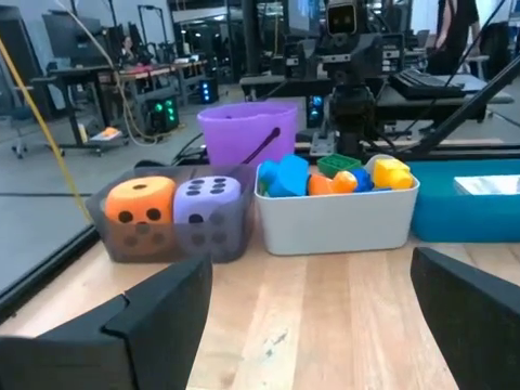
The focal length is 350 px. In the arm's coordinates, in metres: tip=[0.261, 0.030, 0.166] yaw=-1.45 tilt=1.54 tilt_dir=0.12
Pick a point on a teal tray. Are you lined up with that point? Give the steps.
Teal tray: pixel (491, 217)
Going straight down, the gripper lands: below the image
Gap right in the image: about 0.234 m
Gap up in the image: about 0.281 m
Image right, in the arm's axes = (cos(yaw), sin(yaw)) = (cos(-1.45), sin(-1.45)) = (0.121, -0.993)
Image up, in the arm's axes = (-sin(yaw), cos(yaw)) = (0.993, 0.121)
Move = gap right * image right + gap up * image up = 0.234 * (0.121, -0.993) + 0.281 * (0.993, 0.121) = (0.307, -0.198) m
New position = tip + move = (0.261, 0.030) + (0.307, -0.198) = (0.568, -0.168) m
Length of the move = sqrt(0.307^2 + (-0.198)^2) = 0.365 m
Lined up (within 0.02 m)? 0.365 >= 0.02, so no
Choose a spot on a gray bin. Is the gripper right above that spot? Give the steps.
Gray bin: pixel (334, 221)
Going straight down, the gripper lands: below the image
Gap right in the image: about 0.048 m
Gap up in the image: about 0.275 m
Image right, in the arm's axes = (cos(yaw), sin(yaw)) = (cos(-1.45), sin(-1.45)) = (0.121, -0.993)
Image up, in the arm's axes = (-sin(yaw), cos(yaw)) = (0.993, 0.121)
Move = gap right * image right + gap up * image up = 0.048 * (0.121, -0.993) + 0.275 * (0.993, 0.121) = (0.279, -0.014) m
New position = tip + move = (0.261, 0.030) + (0.279, -0.014) = (0.540, 0.016) m
Length of the move = sqrt(0.279^2 + (-0.014)^2) = 0.279 m
Lined up (within 0.02 m)? 0.279 >= 0.02, so no
